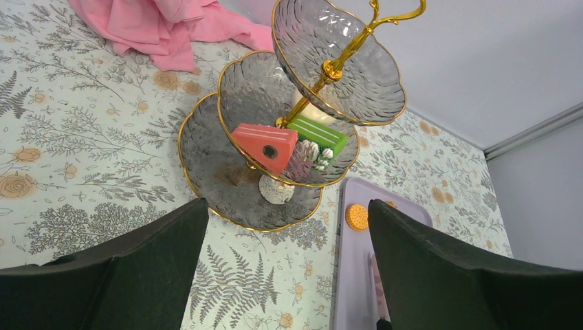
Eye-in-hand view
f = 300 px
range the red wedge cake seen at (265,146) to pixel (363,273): 29 cm.
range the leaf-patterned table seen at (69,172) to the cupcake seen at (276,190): 26 cm.
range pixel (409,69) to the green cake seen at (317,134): 47 cm.
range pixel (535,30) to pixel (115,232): 83 cm.
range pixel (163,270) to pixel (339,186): 47 cm.
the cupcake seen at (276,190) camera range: 44 cm.
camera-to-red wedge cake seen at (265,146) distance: 32 cm.
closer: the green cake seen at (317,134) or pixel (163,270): Pixel (163,270).
